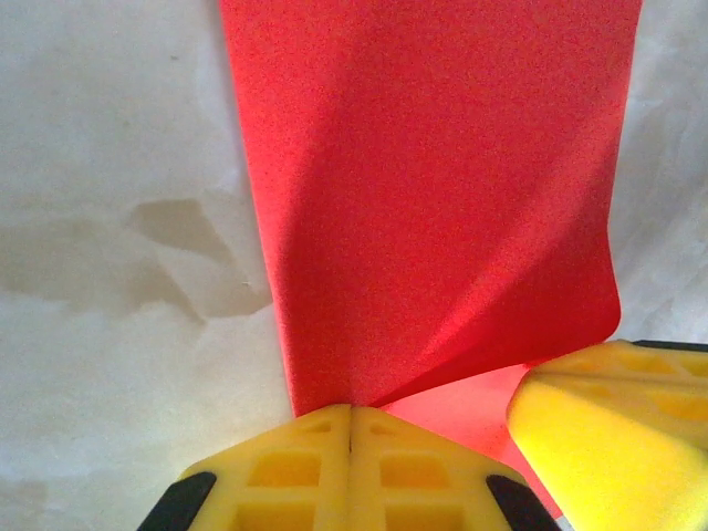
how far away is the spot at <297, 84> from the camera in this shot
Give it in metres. Roughly 0.066 metres from the viewpoint.
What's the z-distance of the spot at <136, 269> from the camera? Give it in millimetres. I'd estimate 63 millimetres.
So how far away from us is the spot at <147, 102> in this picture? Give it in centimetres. Maybe 5.7 centimetres.
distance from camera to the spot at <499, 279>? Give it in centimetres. 10.3 centimetres.
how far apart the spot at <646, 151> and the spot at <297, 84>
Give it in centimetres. roughly 10.5 centimetres
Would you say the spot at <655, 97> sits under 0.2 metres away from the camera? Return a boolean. true
